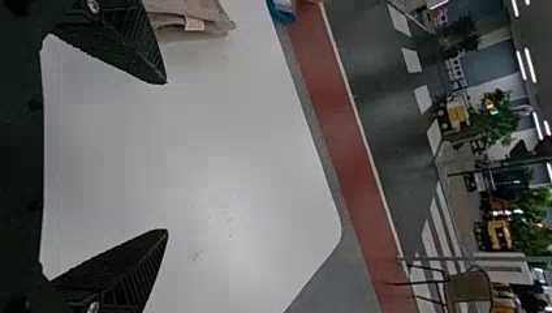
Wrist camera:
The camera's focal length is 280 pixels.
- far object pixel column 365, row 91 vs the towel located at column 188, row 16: Pixel column 365, row 91.
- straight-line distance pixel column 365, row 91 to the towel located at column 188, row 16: 11.2 feet.
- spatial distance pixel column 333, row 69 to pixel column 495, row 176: 27.2 feet.
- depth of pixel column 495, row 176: 27.7 feet.
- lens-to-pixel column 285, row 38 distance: 7.3 feet.
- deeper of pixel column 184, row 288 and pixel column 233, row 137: Pixel column 233, row 137.
